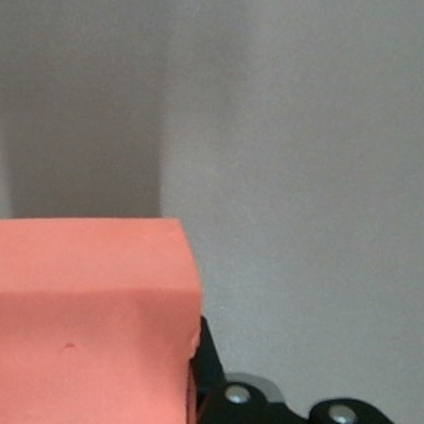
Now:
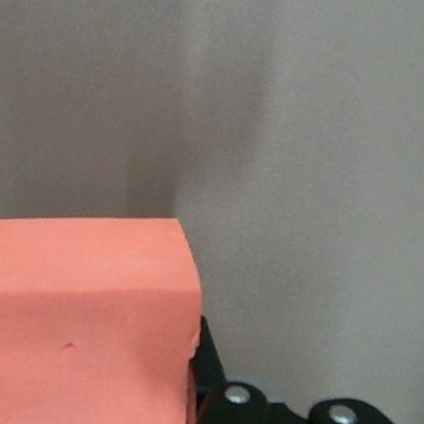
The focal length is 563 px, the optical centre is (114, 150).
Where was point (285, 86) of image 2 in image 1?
hidden
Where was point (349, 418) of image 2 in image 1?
on the gripper
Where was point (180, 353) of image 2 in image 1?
moved
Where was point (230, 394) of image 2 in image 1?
on the gripper
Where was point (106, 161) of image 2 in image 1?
out of view
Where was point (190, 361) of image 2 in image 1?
on the gripper
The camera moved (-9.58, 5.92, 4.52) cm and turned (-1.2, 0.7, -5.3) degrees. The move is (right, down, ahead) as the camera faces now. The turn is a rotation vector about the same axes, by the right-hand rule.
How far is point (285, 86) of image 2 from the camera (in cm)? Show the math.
In image 1: hidden, so can't triangulate
Estimated depth ~ 20.1 cm
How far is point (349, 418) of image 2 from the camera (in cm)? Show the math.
In image 1: it moves with the camera, so can't triangulate
Estimated depth ~ 10.4 cm
